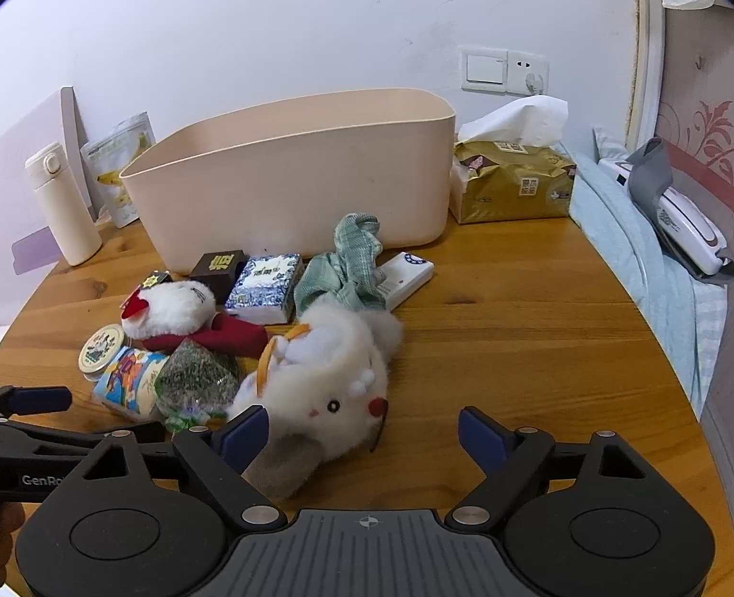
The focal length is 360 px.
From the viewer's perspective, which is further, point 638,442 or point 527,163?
point 527,163

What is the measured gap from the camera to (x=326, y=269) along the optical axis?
10.28 inches

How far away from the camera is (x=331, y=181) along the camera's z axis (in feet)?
0.82

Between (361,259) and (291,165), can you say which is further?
(291,165)

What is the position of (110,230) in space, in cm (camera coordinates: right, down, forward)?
(-41.3, -11.9, 45.9)

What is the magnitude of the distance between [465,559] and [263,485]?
13.3cm

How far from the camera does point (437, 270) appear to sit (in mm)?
288

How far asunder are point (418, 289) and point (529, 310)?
0.286 feet

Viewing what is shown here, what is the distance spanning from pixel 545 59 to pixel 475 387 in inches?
25.52

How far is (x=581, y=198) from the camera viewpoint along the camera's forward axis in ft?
1.19

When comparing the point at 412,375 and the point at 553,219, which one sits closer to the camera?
the point at 412,375

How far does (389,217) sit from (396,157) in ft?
0.17

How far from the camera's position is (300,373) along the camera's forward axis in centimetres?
16.2

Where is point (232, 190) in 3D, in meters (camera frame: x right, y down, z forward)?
(-0.100, -0.082, 0.246)

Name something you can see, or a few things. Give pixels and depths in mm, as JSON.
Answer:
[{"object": "white fluffy plush", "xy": [333, 375], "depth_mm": 158}]

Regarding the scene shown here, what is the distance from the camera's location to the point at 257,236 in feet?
0.92

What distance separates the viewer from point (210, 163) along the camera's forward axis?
0.23 meters

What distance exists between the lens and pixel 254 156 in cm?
22.9
